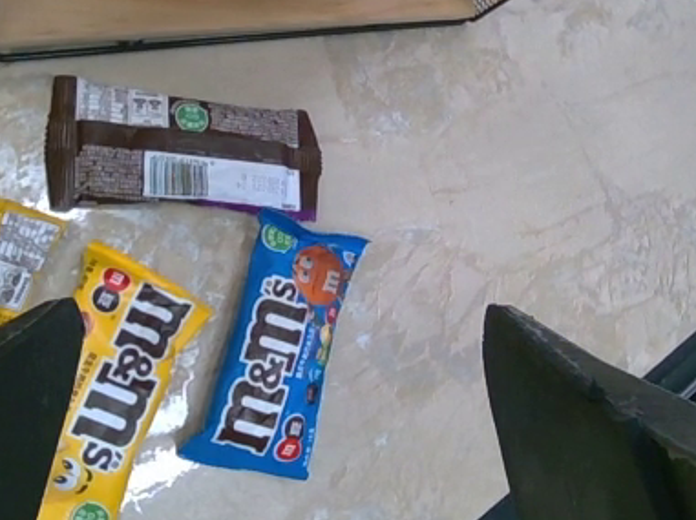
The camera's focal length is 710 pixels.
Once the picture is rotated 180 degrees, which would have the larger top-origin y pixel value, the brown packet @ (121, 145) or the blue packet @ (263, 409)?
Answer: The brown packet.
If the brown packet @ (121, 145) were turned to face away from the blue packet @ (263, 409), which way would it face in the image, right or left?
Answer: Left.
Suppose the blue packet @ (263, 409) is pushed on its left side, camera view. Does it slide toward the brown packet @ (121, 145)?
Answer: No.
